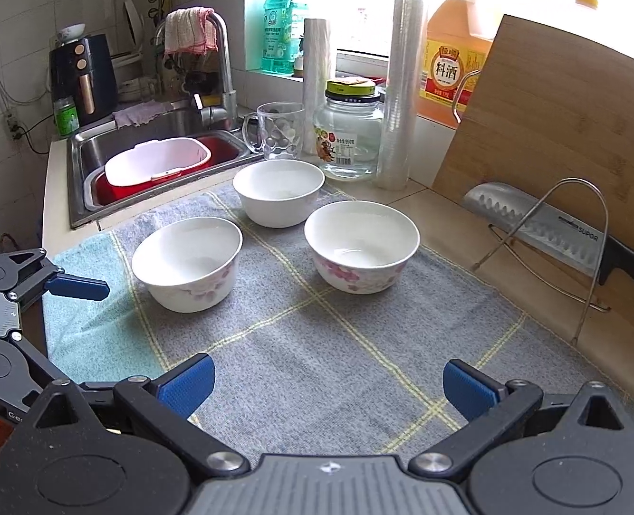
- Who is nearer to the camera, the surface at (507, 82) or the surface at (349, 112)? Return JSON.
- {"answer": "surface at (507, 82)"}
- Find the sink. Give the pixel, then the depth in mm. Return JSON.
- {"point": [104, 151], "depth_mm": 895}
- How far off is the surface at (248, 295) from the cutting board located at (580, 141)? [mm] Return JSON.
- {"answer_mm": 379}
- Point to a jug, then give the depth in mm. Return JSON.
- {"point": [456, 51], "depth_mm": 407}
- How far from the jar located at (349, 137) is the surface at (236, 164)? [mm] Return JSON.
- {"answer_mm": 208}
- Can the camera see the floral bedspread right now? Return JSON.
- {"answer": false}
